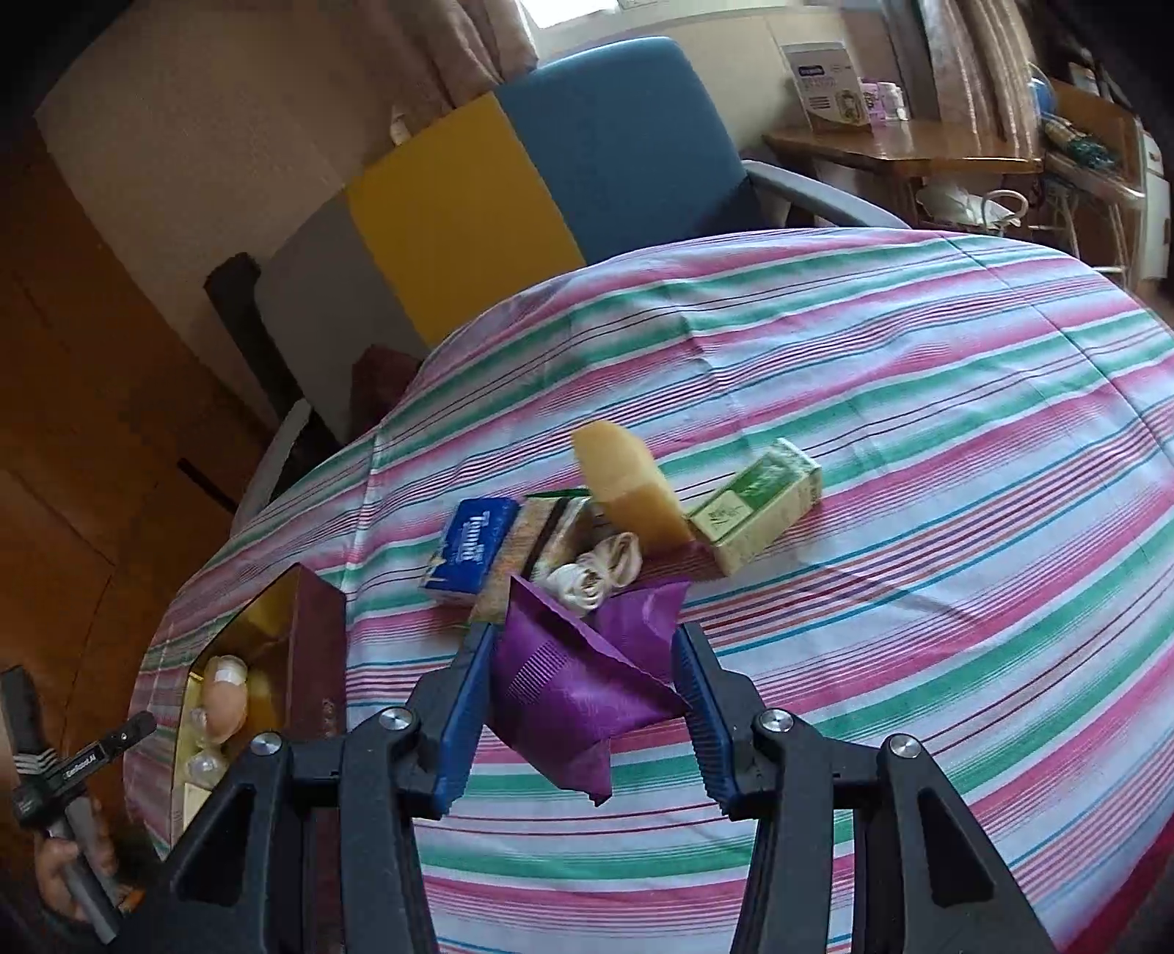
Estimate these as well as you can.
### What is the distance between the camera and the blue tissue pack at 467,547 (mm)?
278

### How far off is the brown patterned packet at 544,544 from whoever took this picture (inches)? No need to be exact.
10

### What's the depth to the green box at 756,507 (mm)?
209

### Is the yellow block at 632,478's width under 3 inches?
yep

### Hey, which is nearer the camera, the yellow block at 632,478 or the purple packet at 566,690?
purple packet

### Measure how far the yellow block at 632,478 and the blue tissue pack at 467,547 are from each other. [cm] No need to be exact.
12

